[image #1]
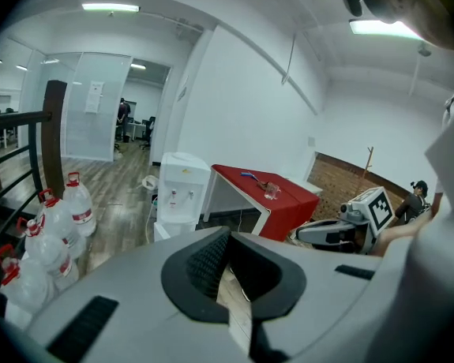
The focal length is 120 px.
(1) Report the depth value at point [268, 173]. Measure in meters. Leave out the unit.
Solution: 1.77
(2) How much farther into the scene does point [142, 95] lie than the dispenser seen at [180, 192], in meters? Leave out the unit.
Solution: 2.76
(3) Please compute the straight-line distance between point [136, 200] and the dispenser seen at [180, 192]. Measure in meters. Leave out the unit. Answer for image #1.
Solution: 1.16
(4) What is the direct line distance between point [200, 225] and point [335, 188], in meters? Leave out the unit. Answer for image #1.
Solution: 2.57
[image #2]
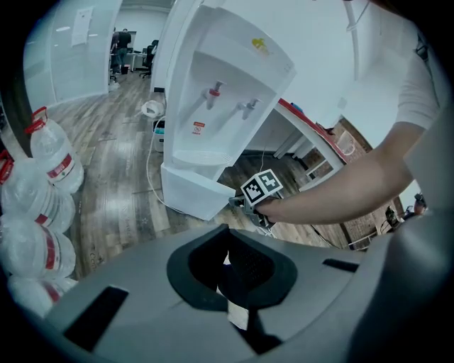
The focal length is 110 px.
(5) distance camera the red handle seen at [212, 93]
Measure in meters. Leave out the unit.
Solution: 0.19
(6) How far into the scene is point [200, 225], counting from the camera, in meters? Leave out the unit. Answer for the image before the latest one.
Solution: 1.38
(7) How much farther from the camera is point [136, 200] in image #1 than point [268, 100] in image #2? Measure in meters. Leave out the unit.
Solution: 1.12
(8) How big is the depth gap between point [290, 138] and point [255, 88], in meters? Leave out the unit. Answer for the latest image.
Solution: 1.26
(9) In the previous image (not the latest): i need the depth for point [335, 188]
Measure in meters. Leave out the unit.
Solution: 1.91
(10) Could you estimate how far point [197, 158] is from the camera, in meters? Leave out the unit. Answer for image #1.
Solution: 0.83
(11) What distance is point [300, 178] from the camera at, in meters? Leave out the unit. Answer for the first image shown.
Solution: 2.42
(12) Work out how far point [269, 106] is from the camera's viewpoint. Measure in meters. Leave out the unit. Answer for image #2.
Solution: 0.28
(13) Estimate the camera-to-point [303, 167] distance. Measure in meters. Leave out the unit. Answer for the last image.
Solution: 2.28
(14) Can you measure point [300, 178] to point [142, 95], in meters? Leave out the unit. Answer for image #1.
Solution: 6.07
